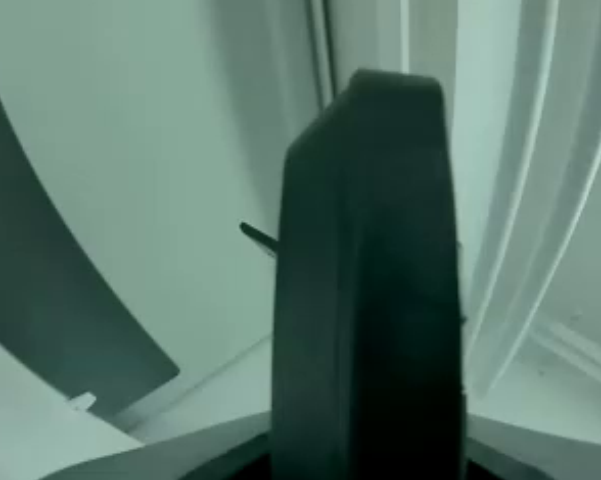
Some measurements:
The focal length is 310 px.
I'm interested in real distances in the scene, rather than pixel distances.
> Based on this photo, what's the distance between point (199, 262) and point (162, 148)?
~35.4 cm
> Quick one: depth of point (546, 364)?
That's 170.8 cm.
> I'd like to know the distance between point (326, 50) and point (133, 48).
I get 51.3 cm.
